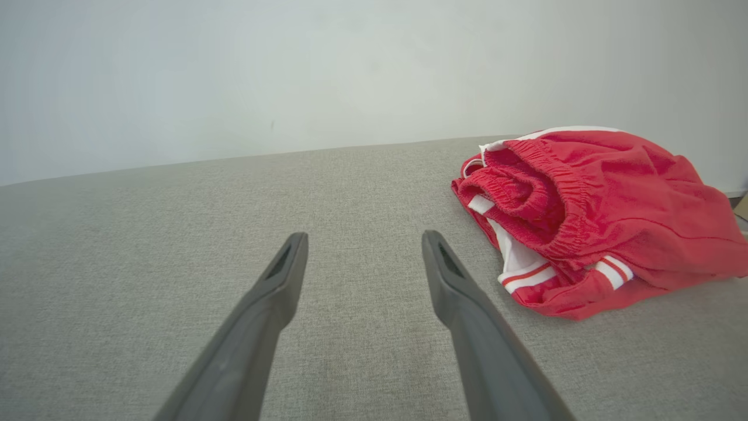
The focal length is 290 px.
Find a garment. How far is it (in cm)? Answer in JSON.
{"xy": [606, 223], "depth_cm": 17.5}
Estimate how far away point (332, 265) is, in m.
0.233
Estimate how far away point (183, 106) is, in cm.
54.4
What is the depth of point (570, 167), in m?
0.190
